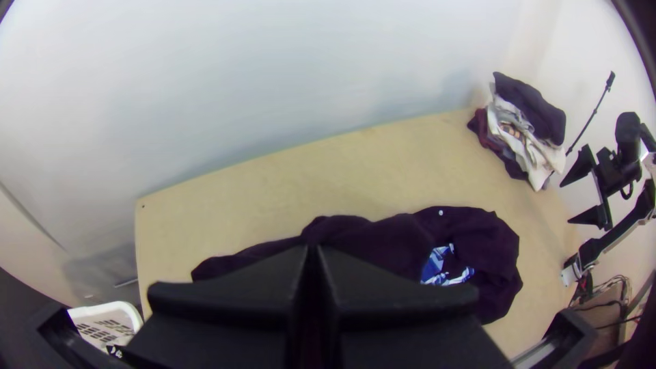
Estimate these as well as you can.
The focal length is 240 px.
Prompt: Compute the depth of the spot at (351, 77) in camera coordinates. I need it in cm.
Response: 50.6 centimeters.

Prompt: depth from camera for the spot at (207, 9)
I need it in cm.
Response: 26.7 centimeters.

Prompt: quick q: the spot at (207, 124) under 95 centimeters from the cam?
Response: Yes.

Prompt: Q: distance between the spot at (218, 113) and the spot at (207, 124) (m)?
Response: 0.032 meters.

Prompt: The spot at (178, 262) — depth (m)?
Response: 0.367 meters.

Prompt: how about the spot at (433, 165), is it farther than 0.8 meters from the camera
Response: No.

